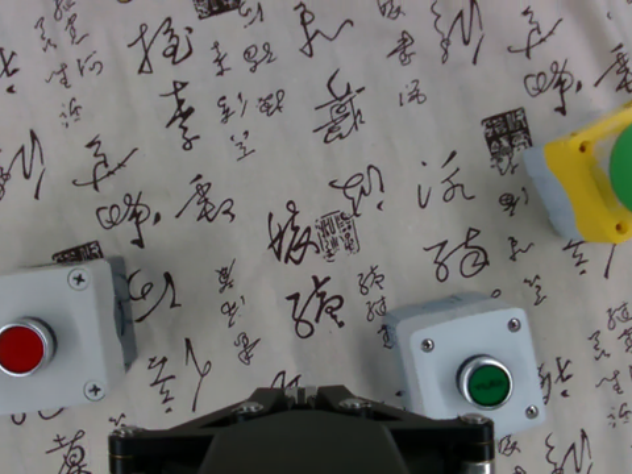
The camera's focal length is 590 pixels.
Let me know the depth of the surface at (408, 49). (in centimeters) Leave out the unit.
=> 40.1
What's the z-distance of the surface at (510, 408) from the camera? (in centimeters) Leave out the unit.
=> 34.6
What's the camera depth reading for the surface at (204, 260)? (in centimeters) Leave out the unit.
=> 39.4
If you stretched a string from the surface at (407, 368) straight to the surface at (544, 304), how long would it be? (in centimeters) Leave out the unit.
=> 12.3
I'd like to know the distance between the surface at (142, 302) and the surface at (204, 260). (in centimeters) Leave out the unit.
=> 5.0
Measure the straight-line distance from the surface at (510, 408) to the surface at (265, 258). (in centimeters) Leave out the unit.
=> 17.7
